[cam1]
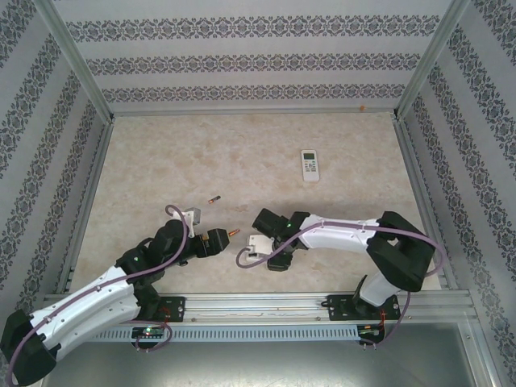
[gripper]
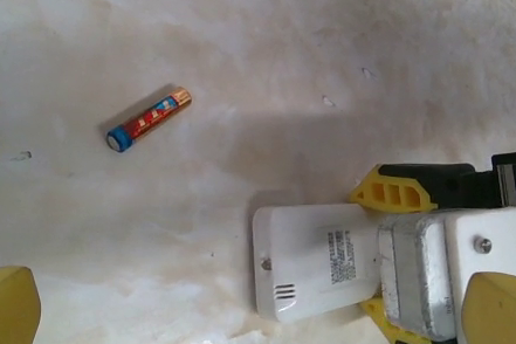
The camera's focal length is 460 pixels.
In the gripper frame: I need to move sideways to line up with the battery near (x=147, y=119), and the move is 4.4 centimeters to the left.
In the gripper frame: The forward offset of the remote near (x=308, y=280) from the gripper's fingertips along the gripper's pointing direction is 9.9 centimeters.
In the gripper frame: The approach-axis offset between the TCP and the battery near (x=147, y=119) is 10.6 centimeters.
